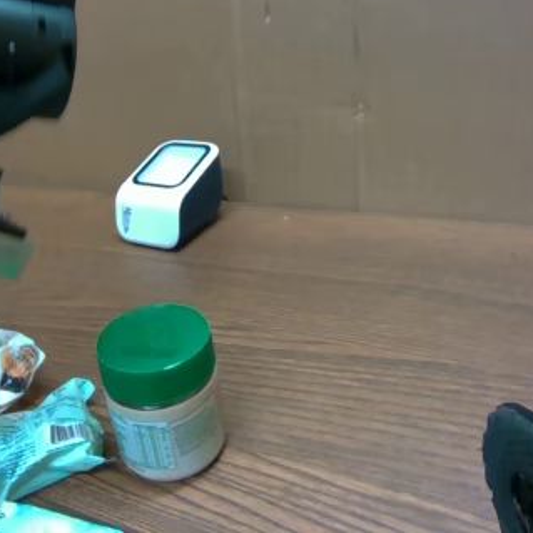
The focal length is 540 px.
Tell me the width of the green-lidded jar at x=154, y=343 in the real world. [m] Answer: 0.060
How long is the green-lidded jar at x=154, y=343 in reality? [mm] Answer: 101
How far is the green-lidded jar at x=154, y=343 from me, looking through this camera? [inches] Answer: 12.0
